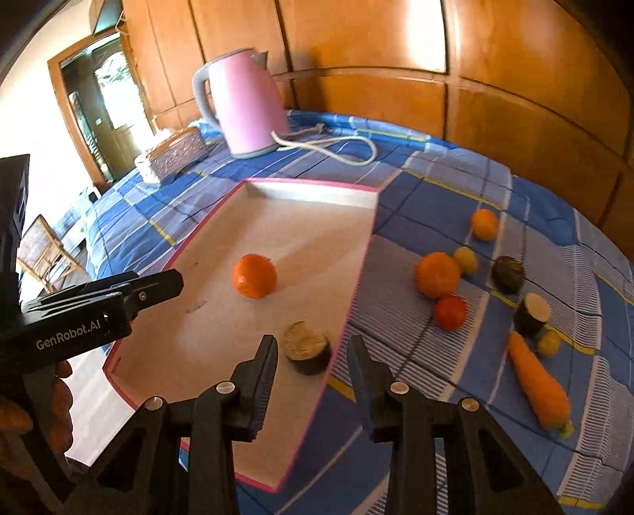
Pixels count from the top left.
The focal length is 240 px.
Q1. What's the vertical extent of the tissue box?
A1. roughly 7.7 cm

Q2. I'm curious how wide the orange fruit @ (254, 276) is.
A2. roughly 3.9 cm

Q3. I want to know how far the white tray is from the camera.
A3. roughly 26.5 cm

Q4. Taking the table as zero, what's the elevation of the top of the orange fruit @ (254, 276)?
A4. roughly 4.2 cm

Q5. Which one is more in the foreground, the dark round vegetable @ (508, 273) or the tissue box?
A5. the dark round vegetable

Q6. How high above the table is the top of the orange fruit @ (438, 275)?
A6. roughly 3.1 cm

